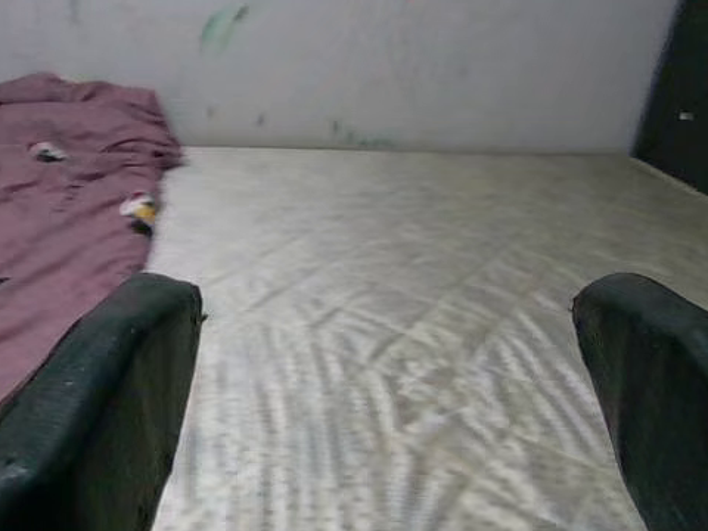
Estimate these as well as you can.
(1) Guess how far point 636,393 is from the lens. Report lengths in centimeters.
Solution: 8.7 centimeters
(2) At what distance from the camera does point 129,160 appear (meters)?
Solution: 1.125 meters
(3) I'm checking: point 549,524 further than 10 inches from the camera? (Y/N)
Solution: Y
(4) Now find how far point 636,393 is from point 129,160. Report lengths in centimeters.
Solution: 115.9 centimeters
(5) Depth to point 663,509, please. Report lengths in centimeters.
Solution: 8.1 centimeters
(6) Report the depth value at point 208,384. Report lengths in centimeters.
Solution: 66.9 centimeters
